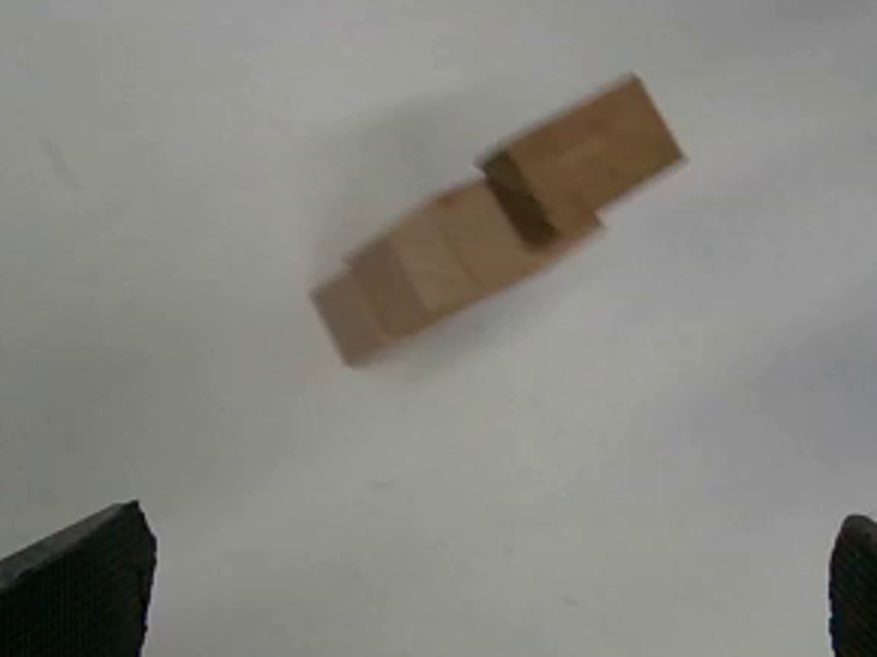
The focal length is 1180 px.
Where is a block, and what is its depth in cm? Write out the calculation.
Location: (583, 158)
Edges: (558, 119), (606, 203)
Apparent size = sqrt((606 - 558)^2 + (203 - 119)^2) = 97 px
True size ≈ 2.8 cm
Distance from the camera = focal length * true size / apparent size = 1180 * 2.8 / 97 = 34.1 cm
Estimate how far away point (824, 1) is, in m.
0.636
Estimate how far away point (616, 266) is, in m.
0.508
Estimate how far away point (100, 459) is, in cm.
36.9
